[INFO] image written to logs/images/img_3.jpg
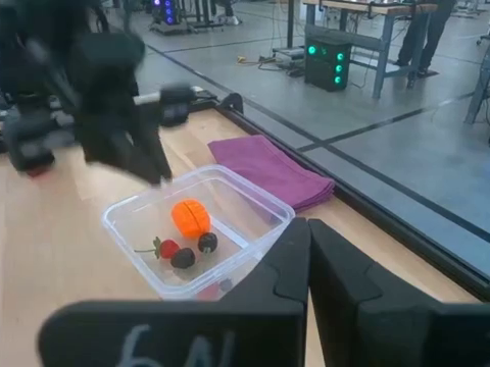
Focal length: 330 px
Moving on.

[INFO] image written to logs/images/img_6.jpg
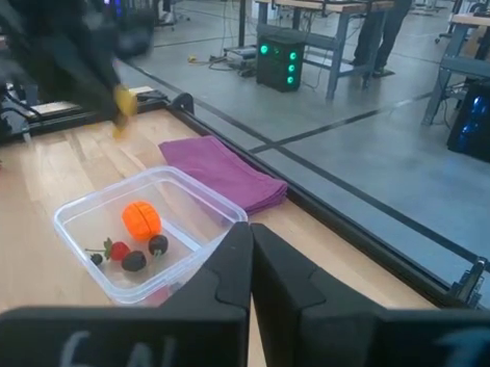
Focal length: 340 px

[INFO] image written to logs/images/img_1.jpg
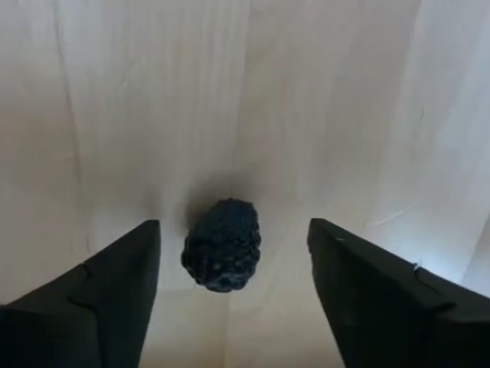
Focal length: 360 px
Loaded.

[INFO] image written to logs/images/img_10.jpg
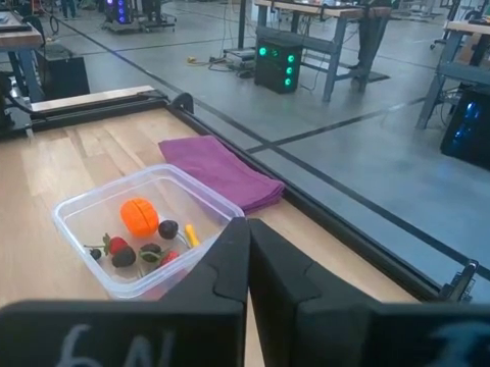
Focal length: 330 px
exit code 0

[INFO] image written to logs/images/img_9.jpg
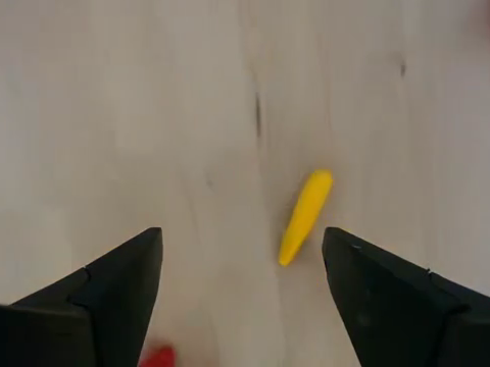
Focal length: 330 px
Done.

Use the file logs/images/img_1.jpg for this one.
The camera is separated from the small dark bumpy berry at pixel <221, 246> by 9.8 cm.
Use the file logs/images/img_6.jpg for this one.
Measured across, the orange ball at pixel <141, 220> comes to 4.0 cm.
